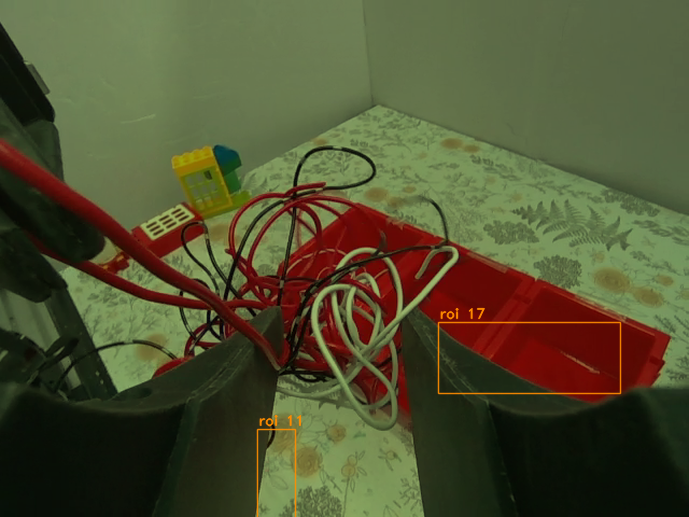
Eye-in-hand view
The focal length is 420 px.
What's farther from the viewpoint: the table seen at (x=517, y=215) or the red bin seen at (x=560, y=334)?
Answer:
The table is farther.
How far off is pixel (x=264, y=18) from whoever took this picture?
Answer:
733 mm.
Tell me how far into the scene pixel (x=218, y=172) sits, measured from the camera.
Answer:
I'd say 666 mm.
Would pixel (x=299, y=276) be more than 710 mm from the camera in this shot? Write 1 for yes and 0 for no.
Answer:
0
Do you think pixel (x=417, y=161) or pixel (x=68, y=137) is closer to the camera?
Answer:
Going with pixel (x=68, y=137).
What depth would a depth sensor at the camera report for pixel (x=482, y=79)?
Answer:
The depth is 711 mm.
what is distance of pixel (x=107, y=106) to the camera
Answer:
Pixel (x=107, y=106) sits about 654 mm away.
